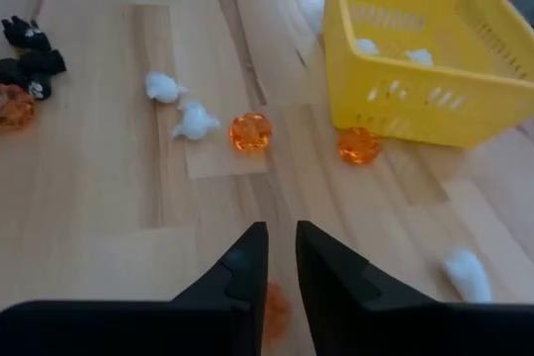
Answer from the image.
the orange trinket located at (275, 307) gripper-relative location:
0 centimeters to the left, 4 centimeters down, 1 centimeter forward
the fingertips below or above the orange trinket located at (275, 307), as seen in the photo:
above
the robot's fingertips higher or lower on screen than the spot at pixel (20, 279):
higher
